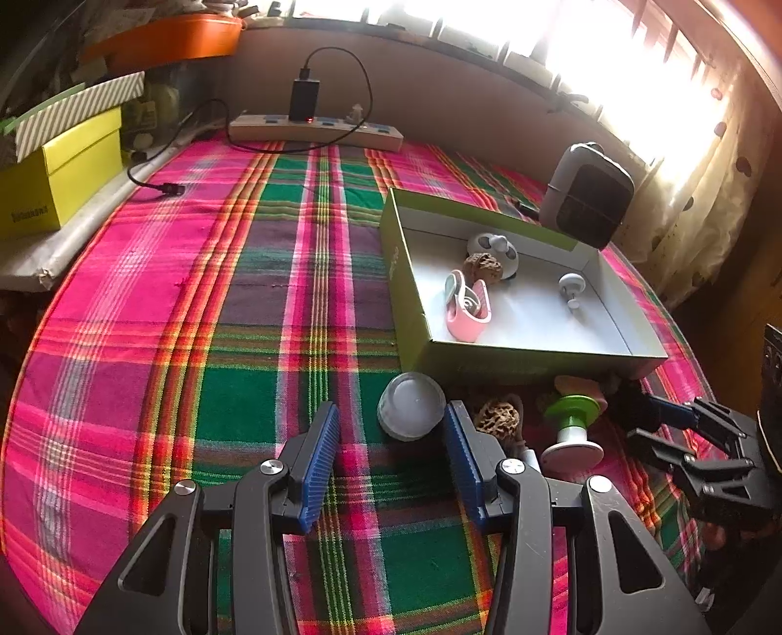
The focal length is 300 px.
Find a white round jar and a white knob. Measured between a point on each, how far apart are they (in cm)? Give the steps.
White round jar: at (411, 413), depth: about 11.9 cm
White knob: at (571, 288), depth: about 23.2 cm
Difference across the image: about 16.8 cm
Depth difference = 23.2 - 11.9 = 11.3 cm
Straight-line distance = sqrt(difference across the image^2 + depth difference^2) = sqrt(16.8^2 + 11.3^2) = 20.2 cm
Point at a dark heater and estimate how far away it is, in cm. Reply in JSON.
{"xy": [587, 196], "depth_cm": 28.1}
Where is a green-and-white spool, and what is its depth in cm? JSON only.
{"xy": [572, 420], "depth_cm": 12.9}
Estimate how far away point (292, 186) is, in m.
0.247
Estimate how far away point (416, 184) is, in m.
0.314
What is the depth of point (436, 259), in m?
0.218
